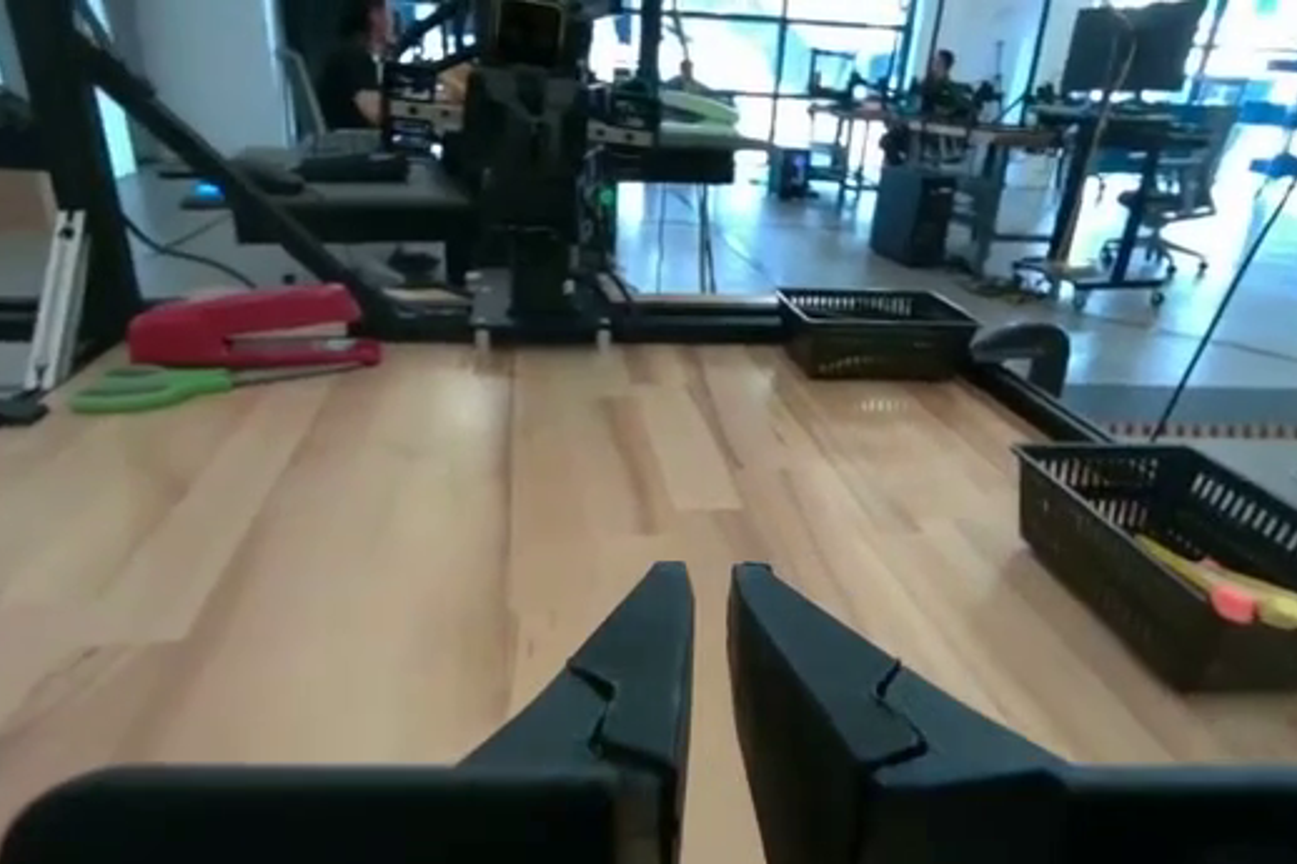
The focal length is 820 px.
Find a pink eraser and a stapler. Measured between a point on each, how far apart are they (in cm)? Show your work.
Pink eraser: at (1233, 602), depth ≈ 29.7 cm
Stapler: at (226, 334), depth ≈ 62.3 cm
Gap in the image plane ≈ 55.7 cm
Depth gap = 62.3 - 29.7 = 32.6 cm
Total distance = √(gap in the image plane² + depth gap²) = √(55.7² + 32.6²) = 64.5 cm
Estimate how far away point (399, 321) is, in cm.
70.9
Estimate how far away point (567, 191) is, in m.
0.68
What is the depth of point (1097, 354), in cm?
336.0
